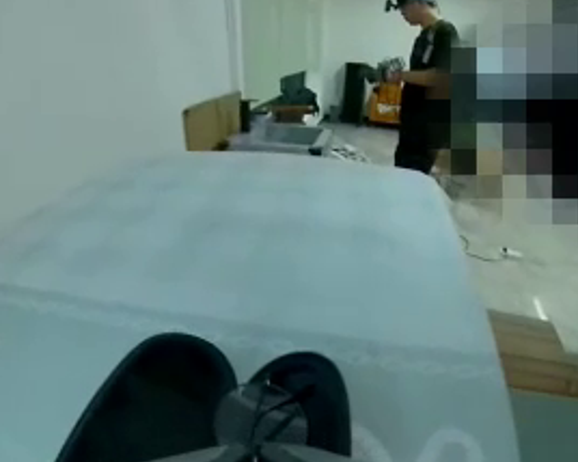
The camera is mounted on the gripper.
Input: Of the point at (365, 50) and the point at (130, 456), which one is farther from the camera?
Output: the point at (365, 50)
Input: From this vantage point, how far off is the point at (22, 197)?
Output: 59.3 cm
Input: How distant is the point at (22, 197) from the point at (544, 242)?
Output: 317.1 cm
